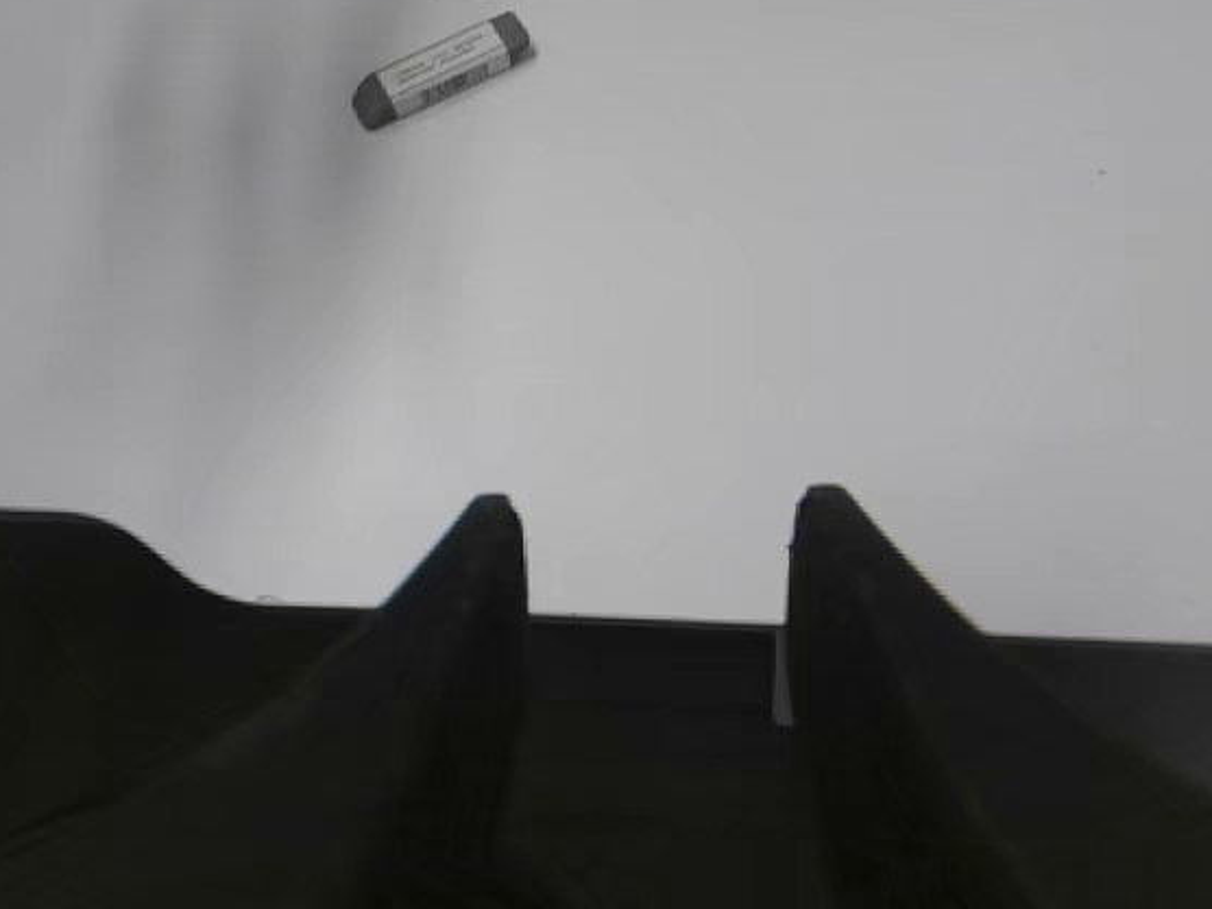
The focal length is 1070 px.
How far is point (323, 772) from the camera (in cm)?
7.0
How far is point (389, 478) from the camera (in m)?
0.326
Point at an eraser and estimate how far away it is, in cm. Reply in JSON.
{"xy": [443, 70], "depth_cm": 36.9}
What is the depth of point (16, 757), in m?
0.295
